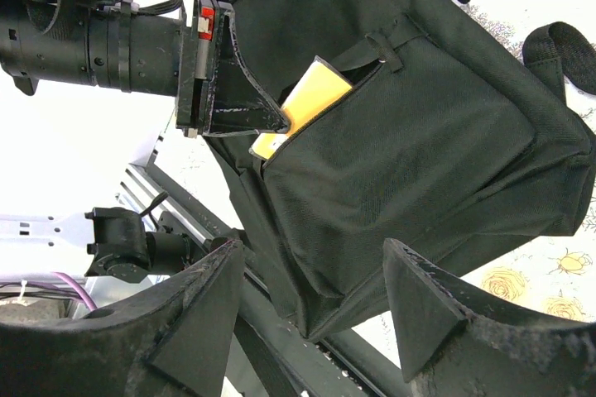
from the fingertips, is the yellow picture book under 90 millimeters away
no
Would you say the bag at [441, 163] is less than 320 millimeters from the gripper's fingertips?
yes
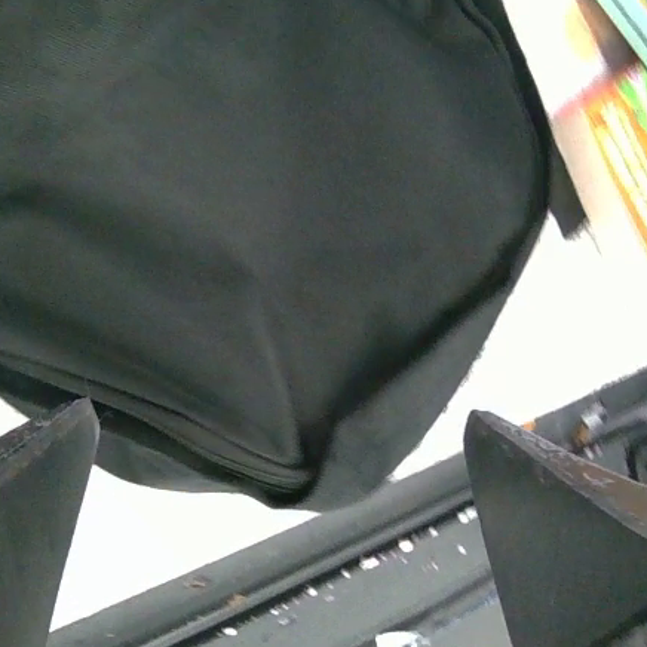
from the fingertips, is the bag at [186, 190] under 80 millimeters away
no
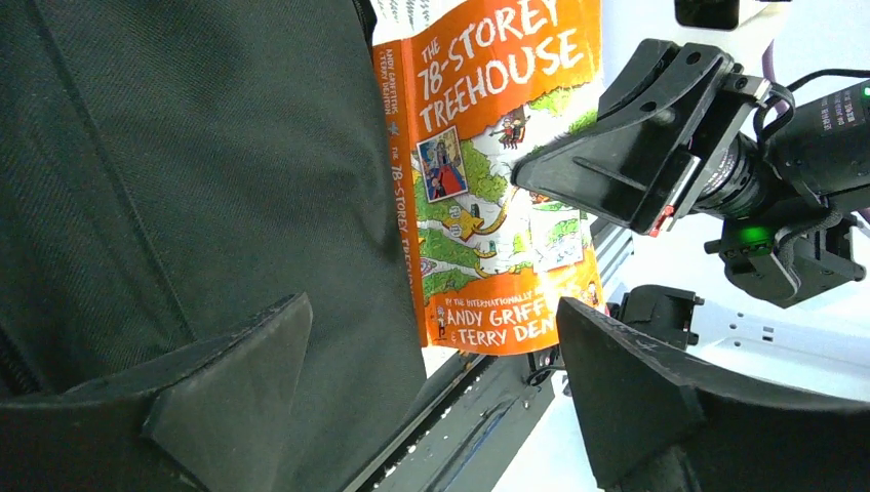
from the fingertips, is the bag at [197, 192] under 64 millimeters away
no
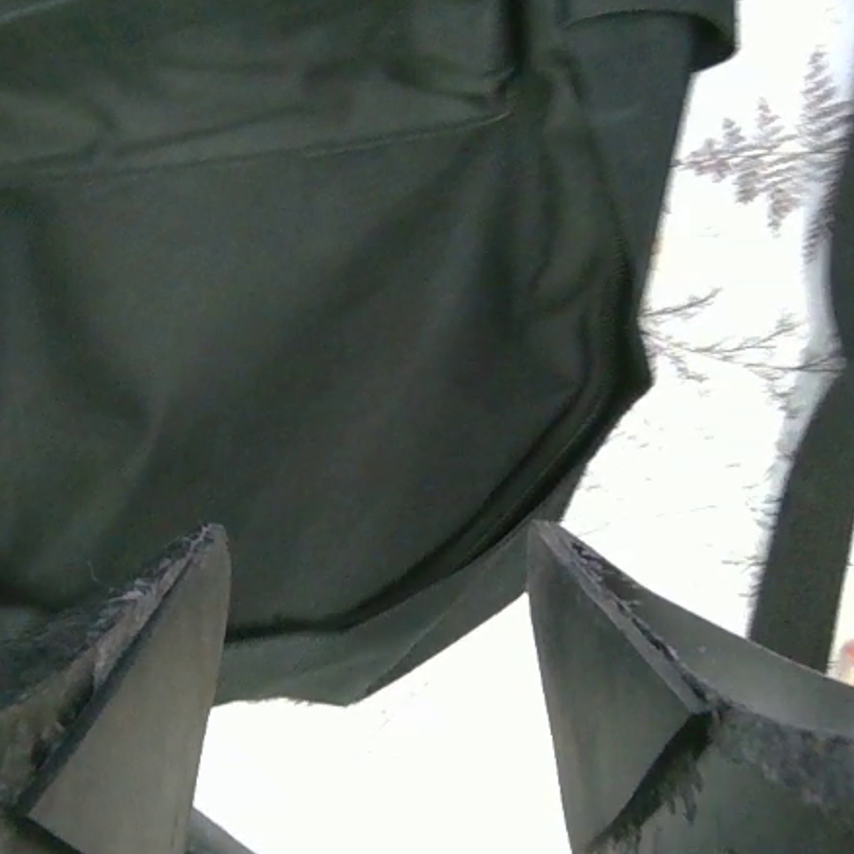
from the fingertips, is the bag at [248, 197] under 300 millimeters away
yes
